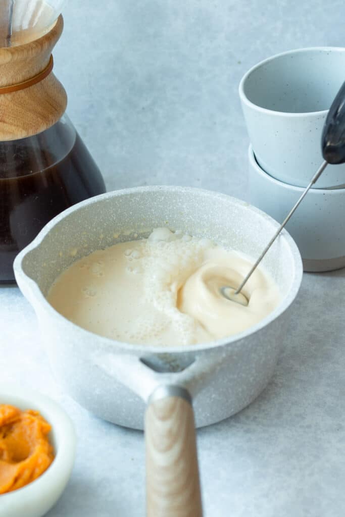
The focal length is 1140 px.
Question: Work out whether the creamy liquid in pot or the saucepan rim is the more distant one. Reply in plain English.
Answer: Farther: the creamy liquid in pot

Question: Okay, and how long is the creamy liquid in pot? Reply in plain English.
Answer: Somewhere around 13.9 centimetres.

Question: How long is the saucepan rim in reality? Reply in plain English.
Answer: around 15.9 centimetres

